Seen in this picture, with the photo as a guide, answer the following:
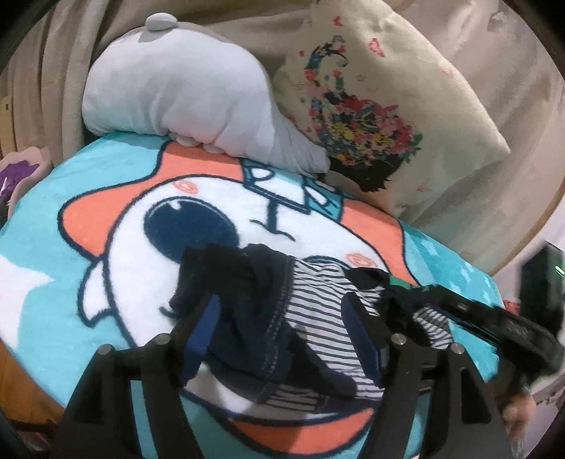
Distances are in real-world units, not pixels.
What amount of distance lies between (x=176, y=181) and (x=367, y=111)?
255mm

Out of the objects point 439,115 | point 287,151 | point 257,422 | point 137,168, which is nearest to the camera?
point 257,422

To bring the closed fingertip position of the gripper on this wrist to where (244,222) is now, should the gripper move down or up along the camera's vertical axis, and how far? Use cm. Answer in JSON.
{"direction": "up", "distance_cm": 5.0}

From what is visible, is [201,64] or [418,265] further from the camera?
[418,265]

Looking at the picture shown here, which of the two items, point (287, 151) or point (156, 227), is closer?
point (156, 227)

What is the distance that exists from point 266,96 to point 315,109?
69mm

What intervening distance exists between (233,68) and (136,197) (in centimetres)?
19.8

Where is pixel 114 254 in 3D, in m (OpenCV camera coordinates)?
(-0.152, 0.017, 0.154)

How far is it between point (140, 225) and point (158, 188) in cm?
6.2

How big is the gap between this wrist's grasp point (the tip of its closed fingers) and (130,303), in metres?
0.12

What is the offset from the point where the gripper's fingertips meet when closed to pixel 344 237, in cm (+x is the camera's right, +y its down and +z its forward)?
(8.6, -3.4, 15.4)

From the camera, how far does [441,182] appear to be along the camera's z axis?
27.9 centimetres

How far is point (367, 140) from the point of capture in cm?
25.1

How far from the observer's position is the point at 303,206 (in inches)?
11.64

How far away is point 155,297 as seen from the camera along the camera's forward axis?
0.15 m

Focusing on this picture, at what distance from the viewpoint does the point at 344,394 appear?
5.45 inches

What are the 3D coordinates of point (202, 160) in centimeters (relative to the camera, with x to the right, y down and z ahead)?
(-11.6, -11.2, 29.0)

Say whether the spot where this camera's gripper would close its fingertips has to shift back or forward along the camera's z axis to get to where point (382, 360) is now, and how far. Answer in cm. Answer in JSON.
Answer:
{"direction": "back", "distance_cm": 6.5}

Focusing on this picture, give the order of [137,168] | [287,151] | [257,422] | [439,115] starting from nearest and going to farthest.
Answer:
[257,422] → [439,115] → [137,168] → [287,151]

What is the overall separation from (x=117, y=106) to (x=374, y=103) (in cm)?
35.4

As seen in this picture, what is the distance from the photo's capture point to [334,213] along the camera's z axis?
311 millimetres

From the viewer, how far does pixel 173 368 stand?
62 mm

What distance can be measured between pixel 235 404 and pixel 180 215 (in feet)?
0.62

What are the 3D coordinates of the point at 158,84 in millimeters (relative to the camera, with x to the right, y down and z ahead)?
(-159, -197, 193)

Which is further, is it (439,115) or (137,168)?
(137,168)

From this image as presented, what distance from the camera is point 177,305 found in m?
0.14

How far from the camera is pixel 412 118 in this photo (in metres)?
0.20
